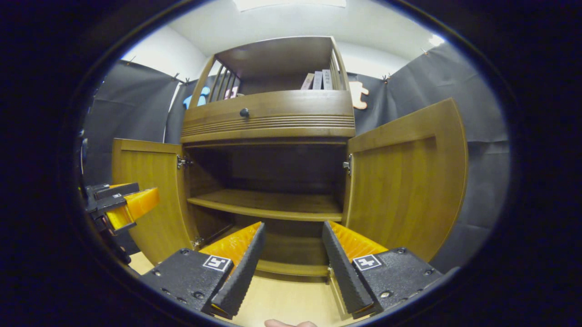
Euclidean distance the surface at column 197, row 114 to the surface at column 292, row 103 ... 31.6 cm
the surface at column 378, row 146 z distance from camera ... 20.0 cm
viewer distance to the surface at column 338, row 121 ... 31.2 cm
